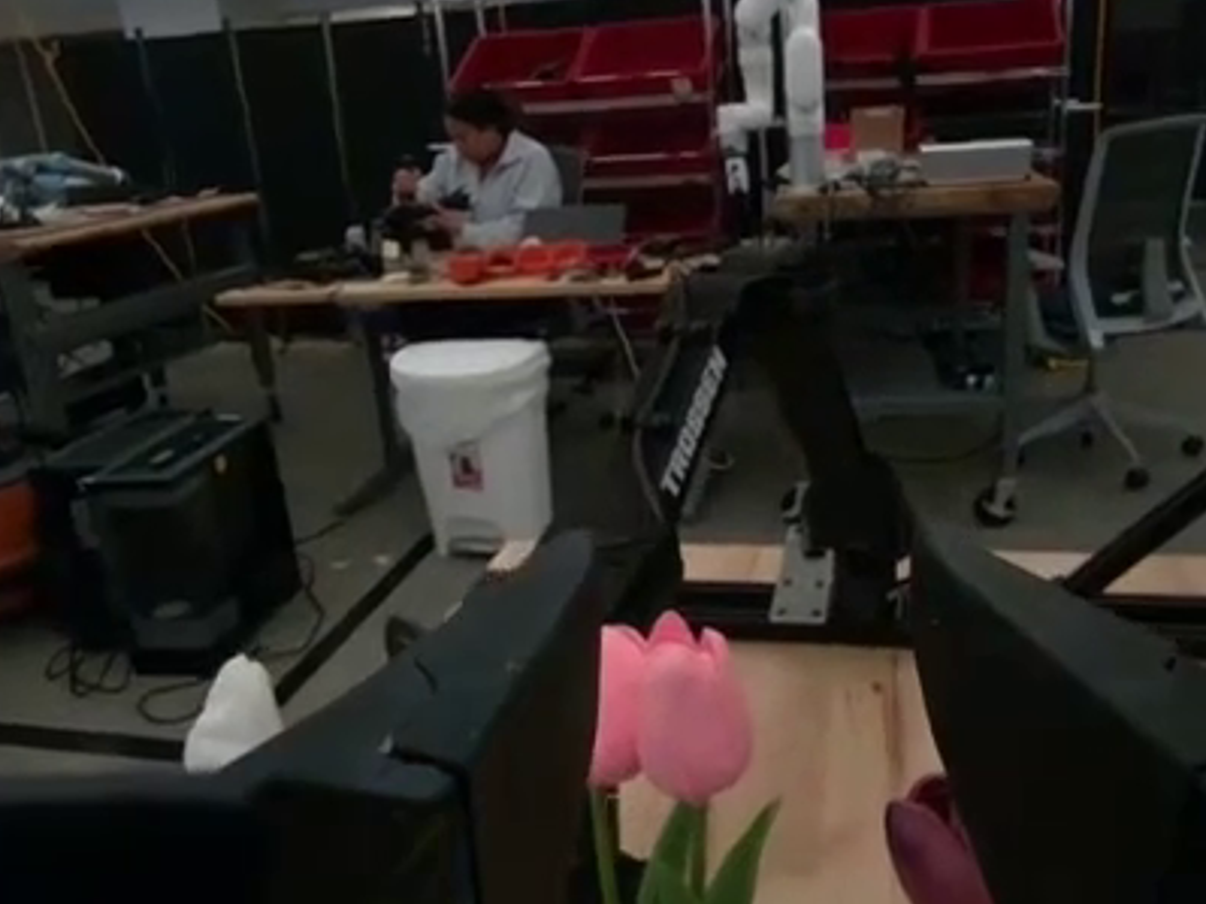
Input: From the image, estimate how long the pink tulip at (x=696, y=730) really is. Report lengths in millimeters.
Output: 45 millimeters
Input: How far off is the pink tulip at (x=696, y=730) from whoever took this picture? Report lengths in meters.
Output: 0.258 meters
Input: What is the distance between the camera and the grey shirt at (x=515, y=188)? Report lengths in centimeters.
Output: 343.8 centimeters
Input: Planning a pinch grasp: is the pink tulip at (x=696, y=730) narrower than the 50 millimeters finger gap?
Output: yes
